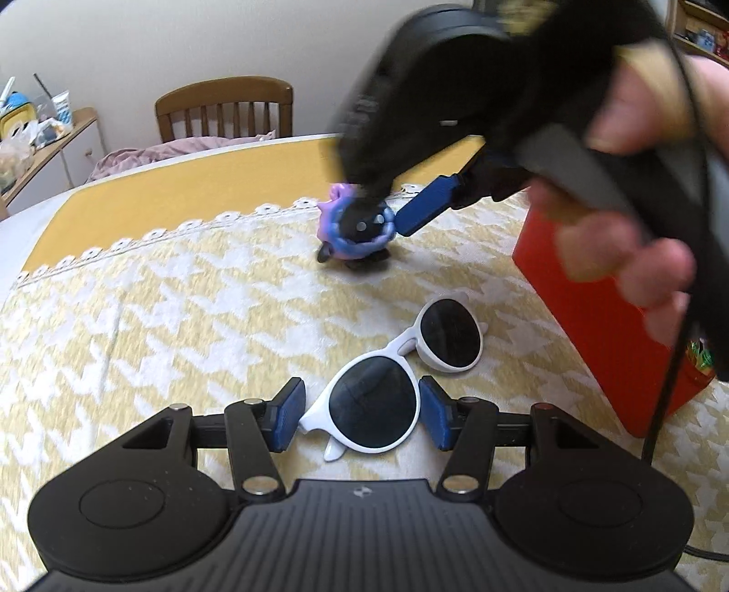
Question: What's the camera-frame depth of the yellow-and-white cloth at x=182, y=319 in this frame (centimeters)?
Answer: Estimated at 19.6 centimeters.

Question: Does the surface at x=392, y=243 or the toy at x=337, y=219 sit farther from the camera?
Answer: The surface at x=392, y=243, by depth.

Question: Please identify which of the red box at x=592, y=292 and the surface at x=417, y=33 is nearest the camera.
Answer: That's the surface at x=417, y=33.

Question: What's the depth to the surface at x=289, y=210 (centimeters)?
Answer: I'd estimate 28.5 centimeters.

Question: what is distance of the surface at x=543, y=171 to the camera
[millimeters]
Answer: About 102 millimeters from the camera.

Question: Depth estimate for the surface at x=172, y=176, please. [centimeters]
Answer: Close to 34.0 centimeters.

